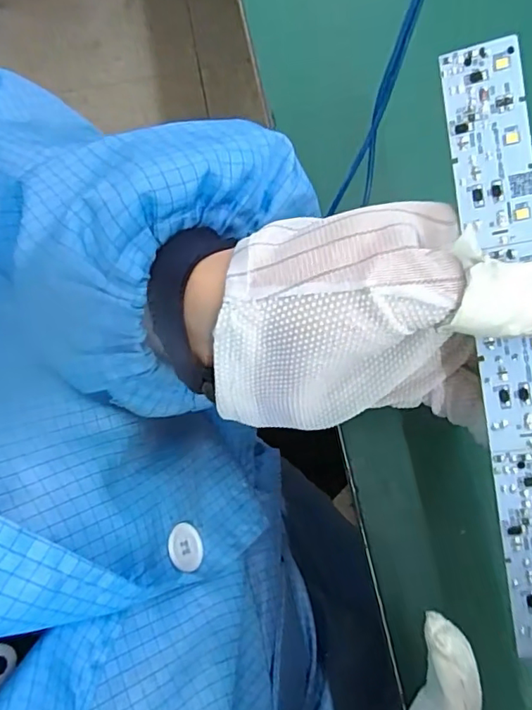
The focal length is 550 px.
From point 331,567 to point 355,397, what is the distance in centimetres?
25.3

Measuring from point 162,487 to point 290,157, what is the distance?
0.145 m

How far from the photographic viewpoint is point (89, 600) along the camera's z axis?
173 mm

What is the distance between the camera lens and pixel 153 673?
0.197 m

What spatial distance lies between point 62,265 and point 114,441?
71 mm

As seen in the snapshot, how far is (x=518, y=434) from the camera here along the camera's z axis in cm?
16.7

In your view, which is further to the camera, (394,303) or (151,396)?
(151,396)

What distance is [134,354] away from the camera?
0.202 metres

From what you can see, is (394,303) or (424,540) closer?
(394,303)

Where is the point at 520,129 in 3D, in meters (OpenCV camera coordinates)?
(0.080, -0.070, 0.169)

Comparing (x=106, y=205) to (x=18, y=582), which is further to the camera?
(x=106, y=205)

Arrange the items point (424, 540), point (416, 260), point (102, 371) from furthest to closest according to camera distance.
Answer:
1. point (424, 540)
2. point (102, 371)
3. point (416, 260)

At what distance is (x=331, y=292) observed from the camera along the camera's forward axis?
15.9 centimetres

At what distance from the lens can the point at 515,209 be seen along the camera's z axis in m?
0.169

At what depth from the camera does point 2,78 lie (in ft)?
0.924

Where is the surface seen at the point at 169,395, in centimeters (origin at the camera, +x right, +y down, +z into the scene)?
(-3.9, 1.7, 22.7)

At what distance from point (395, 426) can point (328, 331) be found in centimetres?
9.2

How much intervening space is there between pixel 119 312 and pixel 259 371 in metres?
0.053

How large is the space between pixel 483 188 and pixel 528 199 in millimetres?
14

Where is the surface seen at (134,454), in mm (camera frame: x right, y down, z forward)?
(-52, 40, 223)

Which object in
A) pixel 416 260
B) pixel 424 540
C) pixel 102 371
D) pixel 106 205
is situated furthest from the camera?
pixel 424 540

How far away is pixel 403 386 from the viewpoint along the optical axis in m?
0.199

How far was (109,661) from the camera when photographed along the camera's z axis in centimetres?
19.3
